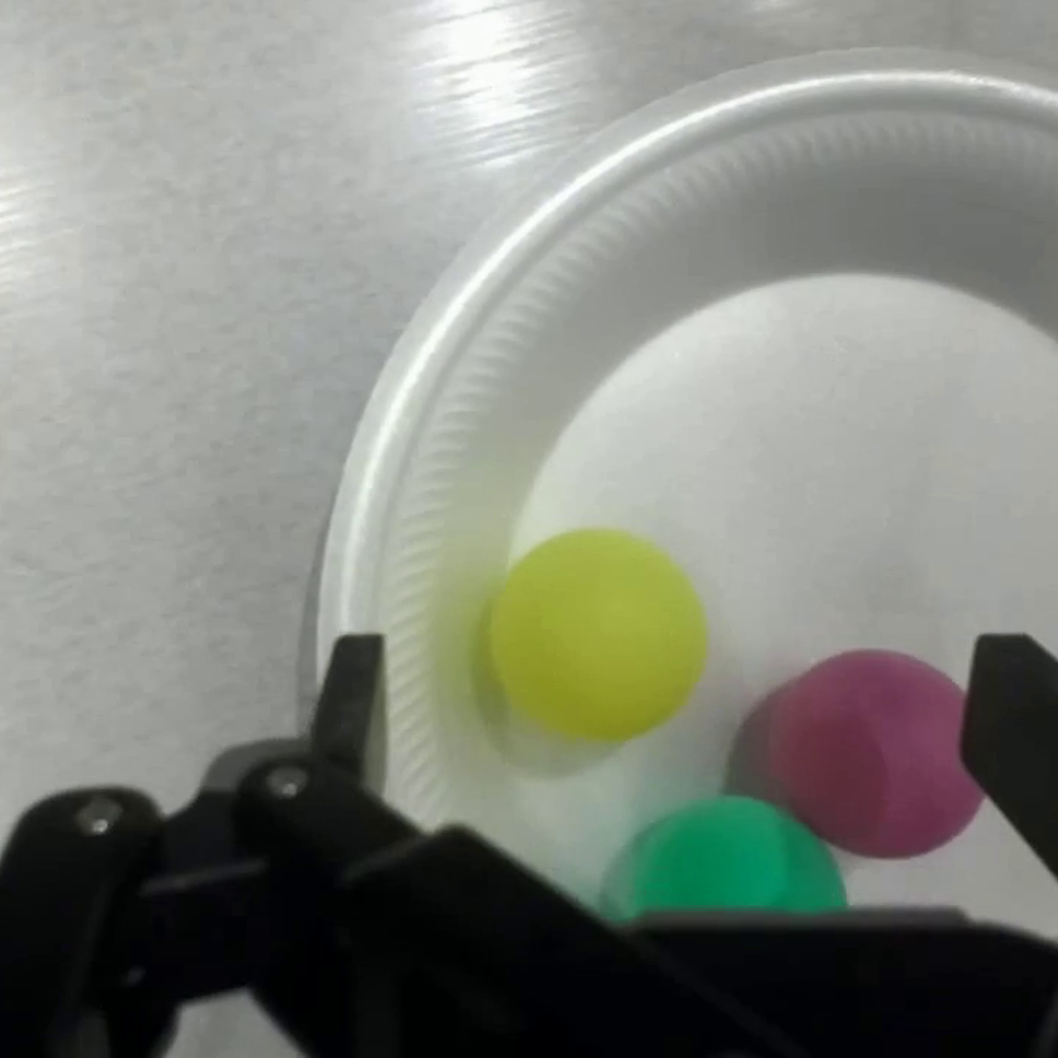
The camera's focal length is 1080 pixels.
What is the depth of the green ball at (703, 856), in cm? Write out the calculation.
Actual size ≈ 3.8 cm
Edge pixels: (619, 860), (829, 852)
Size in pixels = √((829 - 619)² + (860 - 852)²) = 210 px
Depth = focal length · actual size / size in pixels = 1080 · 3.8 / 210 = 19.5 cm
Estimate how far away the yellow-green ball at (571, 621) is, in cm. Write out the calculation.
Actual size ≈ 3.8 cm
Edge pixels: (504, 586), (694, 685)
Size in pixels = √((694 - 504)² + (685 - 586)²) = 214 px
Depth = focal length · actual size / size in pixels = 1080 · 3.8 / 214 = 19.2 cm
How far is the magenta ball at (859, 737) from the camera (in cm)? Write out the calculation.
Actual size ≈ 3.7 cm
Edge pixels: (843, 652), (883, 857)
Size in pixels = √((883 - 843)² + (857 - 652)²) = 209 px
Depth = focal length · actual size / size in pixels = 1080 · 3.7 / 209 = 19.1 cm
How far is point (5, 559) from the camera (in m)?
0.207
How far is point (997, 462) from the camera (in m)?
0.226
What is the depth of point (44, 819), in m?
0.107
